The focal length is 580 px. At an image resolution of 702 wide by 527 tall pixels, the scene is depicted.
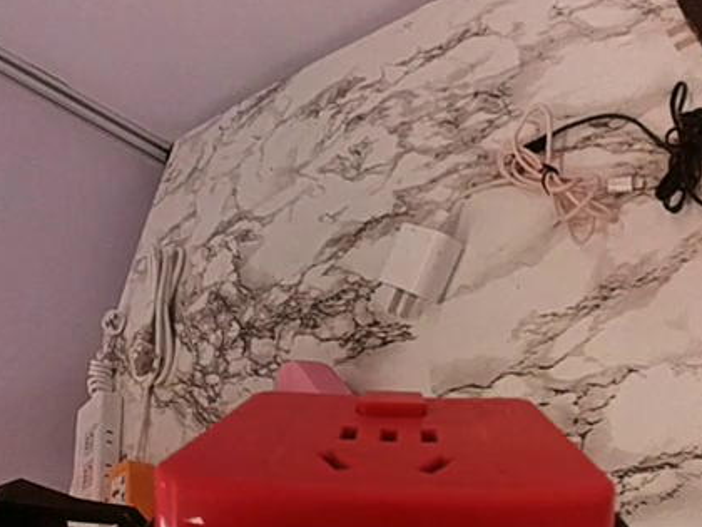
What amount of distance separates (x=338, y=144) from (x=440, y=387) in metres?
0.267

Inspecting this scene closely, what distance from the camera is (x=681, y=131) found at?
0.882ft

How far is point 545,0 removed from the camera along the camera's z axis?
0.398 m

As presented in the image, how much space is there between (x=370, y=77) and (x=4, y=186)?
0.581 metres

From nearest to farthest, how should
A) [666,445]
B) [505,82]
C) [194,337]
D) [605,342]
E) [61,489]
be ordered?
[666,445] < [605,342] < [505,82] < [194,337] < [61,489]

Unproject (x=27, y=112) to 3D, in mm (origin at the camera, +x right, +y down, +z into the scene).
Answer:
(-504, -228, 780)

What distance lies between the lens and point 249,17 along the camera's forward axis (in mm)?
598

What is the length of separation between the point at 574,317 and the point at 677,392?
73 mm

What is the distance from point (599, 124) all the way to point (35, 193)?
0.778m

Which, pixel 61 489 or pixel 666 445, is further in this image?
pixel 61 489

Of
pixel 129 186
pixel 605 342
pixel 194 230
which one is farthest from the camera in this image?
pixel 129 186

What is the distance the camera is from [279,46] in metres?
0.636

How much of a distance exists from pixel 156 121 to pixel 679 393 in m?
0.824

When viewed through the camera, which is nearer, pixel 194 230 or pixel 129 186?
pixel 194 230

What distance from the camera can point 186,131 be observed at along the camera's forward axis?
86.9 centimetres

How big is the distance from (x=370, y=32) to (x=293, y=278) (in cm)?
28.2

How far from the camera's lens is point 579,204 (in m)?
0.316

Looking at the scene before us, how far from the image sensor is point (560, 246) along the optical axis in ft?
1.041

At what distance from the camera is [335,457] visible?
0.237 feet

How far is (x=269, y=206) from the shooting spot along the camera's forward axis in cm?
57.0

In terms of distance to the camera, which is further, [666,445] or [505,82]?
[505,82]

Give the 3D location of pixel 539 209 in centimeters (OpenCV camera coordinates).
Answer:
(11.5, -3.2, 33.8)

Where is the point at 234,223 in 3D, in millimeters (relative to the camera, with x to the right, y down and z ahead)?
(-125, -43, 612)
